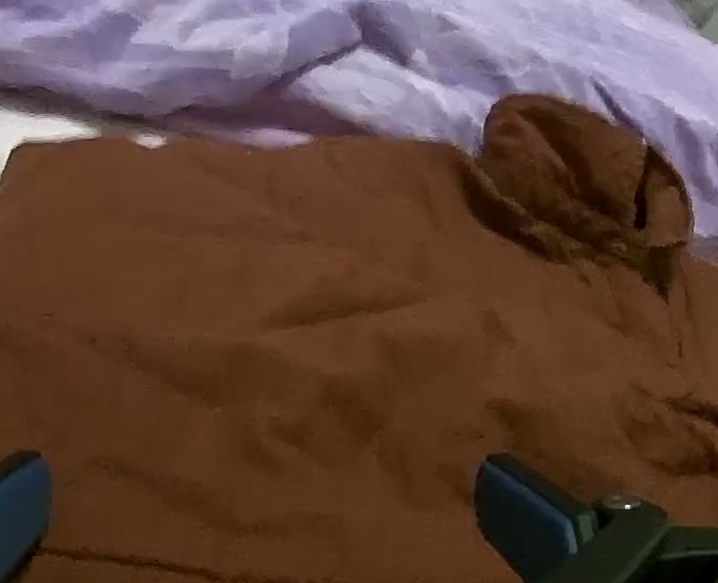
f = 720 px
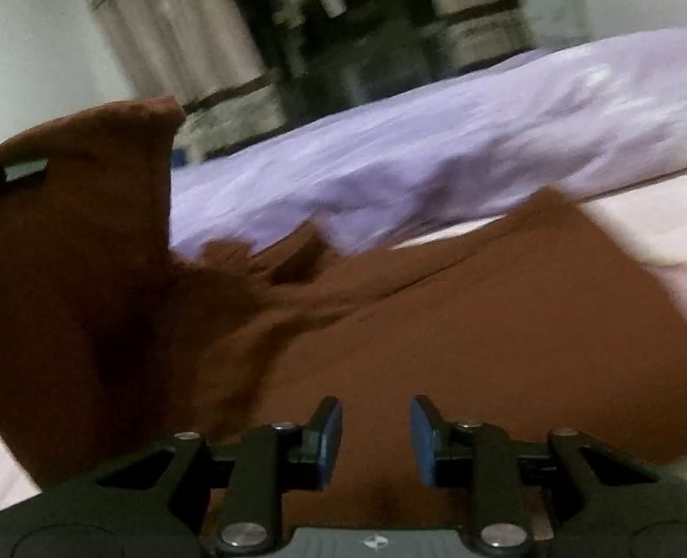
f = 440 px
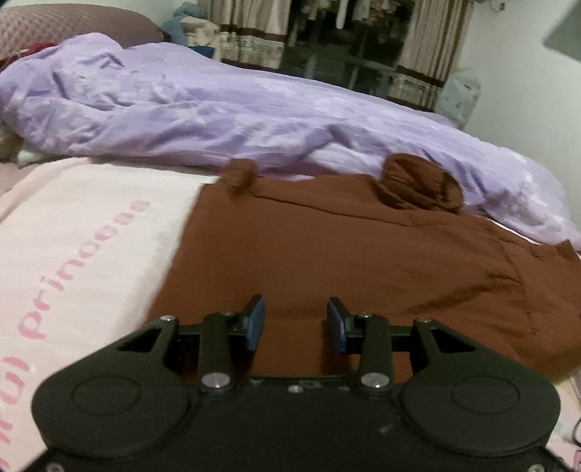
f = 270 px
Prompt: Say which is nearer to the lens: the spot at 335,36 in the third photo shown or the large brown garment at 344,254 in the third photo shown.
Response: The large brown garment at 344,254 in the third photo shown

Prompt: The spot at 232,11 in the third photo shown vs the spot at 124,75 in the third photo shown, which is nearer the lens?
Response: The spot at 124,75 in the third photo shown

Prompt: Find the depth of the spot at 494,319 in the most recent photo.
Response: About 15.7 cm

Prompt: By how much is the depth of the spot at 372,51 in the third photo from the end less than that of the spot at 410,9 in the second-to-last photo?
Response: 233.9 cm

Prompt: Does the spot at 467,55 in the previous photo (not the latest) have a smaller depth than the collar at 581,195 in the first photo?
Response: No

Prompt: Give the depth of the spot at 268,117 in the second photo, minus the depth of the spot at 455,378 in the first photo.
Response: 208.7 cm

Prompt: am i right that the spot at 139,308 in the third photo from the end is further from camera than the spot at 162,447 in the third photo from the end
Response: Yes

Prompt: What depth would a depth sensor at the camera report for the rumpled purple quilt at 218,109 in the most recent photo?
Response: About 42.3 cm

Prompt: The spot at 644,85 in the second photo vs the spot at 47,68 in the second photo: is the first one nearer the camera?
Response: Yes

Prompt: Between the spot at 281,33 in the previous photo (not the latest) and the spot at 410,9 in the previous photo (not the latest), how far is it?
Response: About 96.0 cm

